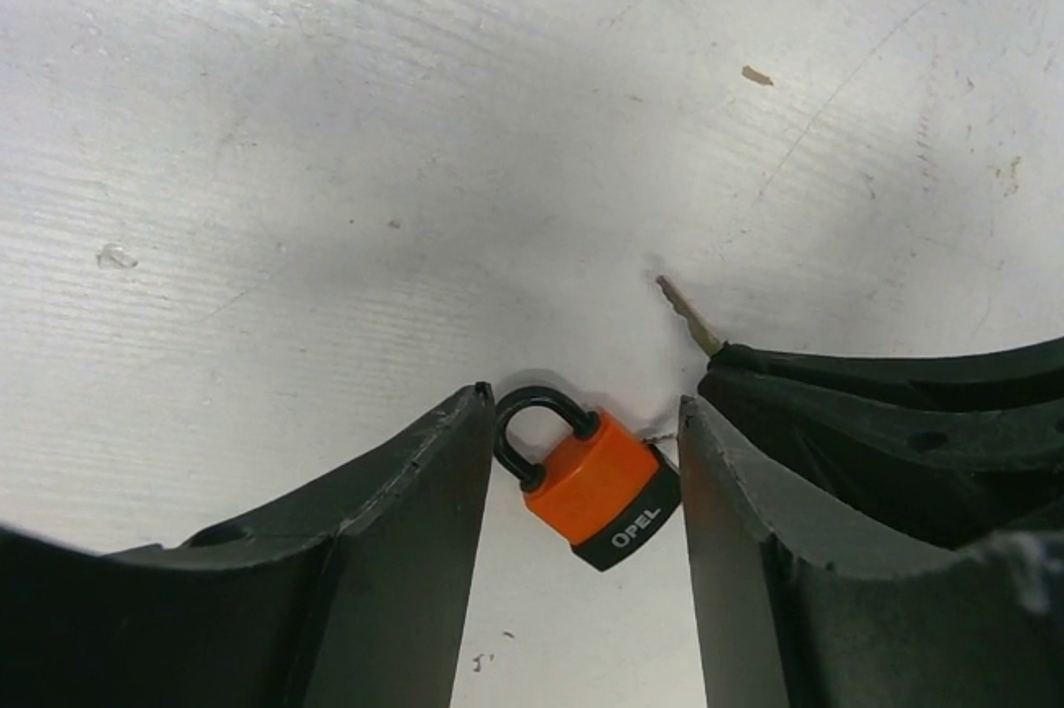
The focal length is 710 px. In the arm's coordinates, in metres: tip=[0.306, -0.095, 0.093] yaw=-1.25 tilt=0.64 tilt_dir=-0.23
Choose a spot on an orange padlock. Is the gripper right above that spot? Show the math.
Orange padlock: pixel (602, 491)
Where the gripper would land: (496, 292)
Error right in the image ≈ 0.029 m
Error up in the image ≈ -0.068 m
Image right, in the arm's axes = (cos(yaw), sin(yaw)) = (cos(-1.25), sin(-1.25)) = (0.315, -0.949)
Image up, in the arm's axes = (-sin(yaw), cos(yaw)) = (0.949, 0.315)
Move = error right × image right + error up × image up = 0.029 × (0.315, -0.949) + (-0.068) × (0.949, 0.315) = (-0.055, -0.049) m
New position = tip + move = (0.306, -0.095) + (-0.055, -0.049) = (0.251, -0.144) m
Distance to move = √((-0.055)² + (-0.049)²) = 0.074 m
Lined up (within 0.02 m)? 0.074 ≥ 0.02, so no
